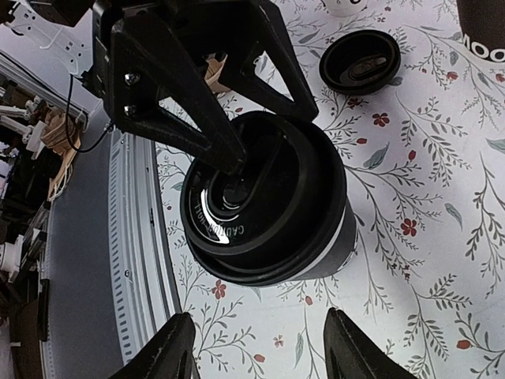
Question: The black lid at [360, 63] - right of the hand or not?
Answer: yes

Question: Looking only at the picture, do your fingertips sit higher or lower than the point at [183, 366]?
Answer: The fingertips are higher in the picture.

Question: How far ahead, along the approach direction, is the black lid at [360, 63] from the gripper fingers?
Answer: Around 22.6 centimeters forward.

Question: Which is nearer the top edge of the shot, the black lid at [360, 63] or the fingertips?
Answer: The black lid at [360, 63] is closer to the top edge than the fingertips.

